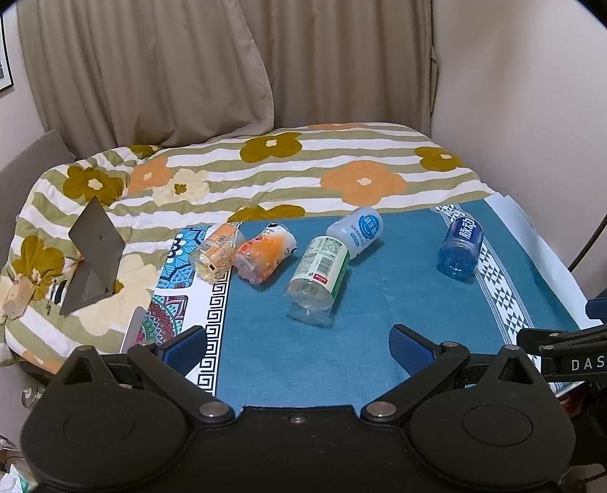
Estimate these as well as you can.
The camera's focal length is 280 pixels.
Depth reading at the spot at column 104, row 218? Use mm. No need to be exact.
747
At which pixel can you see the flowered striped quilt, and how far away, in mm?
column 303, row 170, 982mm
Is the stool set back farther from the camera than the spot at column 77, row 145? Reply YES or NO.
Not in the image
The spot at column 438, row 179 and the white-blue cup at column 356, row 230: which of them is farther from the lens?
spot at column 438, row 179
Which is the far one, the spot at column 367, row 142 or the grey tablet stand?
spot at column 367, row 142
